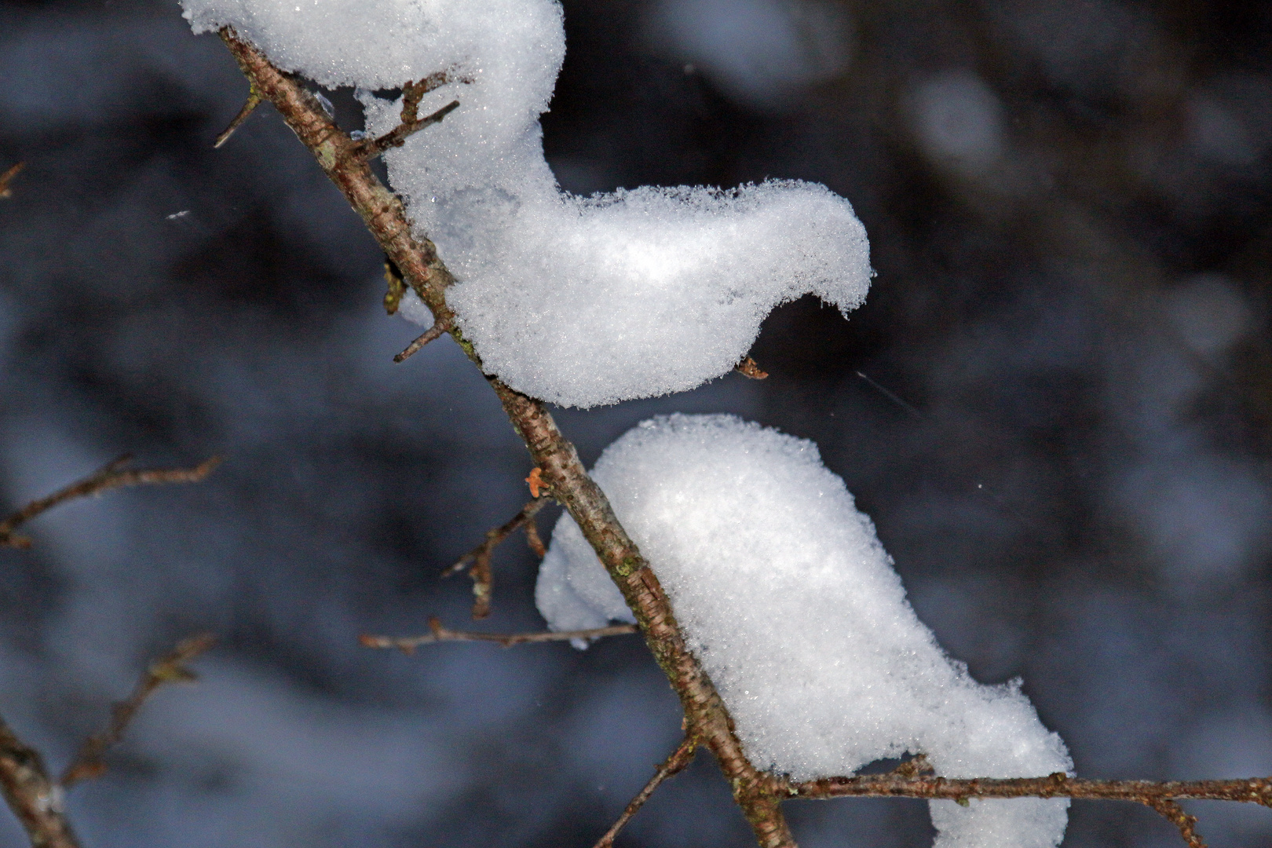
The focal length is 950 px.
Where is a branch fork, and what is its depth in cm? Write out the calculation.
Location: (412, 115)
Opposite edges: (363, 158), (467, 76)
Span in pixels = √((467 − 363)² + (158 − 76)²) = 132 px
Real span ≈ 3.0 cm
Depth = focal length × real span ÷ span in pixels = 950 × 3.0 ÷ 132 = 21.6 cm
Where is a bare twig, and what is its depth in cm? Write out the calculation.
Location: (487, 637)
Opposite edges: (358, 640), (635, 630)
Span in pixels = √((635 − 358)² + (640 − 630)²) = 277 px
Real span ≈ 6.3 cm
Depth = focal length × real span ÷ span in pixels = 950 × 6.3 ÷ 277 = 21.6 cm
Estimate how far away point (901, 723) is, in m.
0.27
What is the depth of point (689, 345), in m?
0.24
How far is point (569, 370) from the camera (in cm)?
23.8
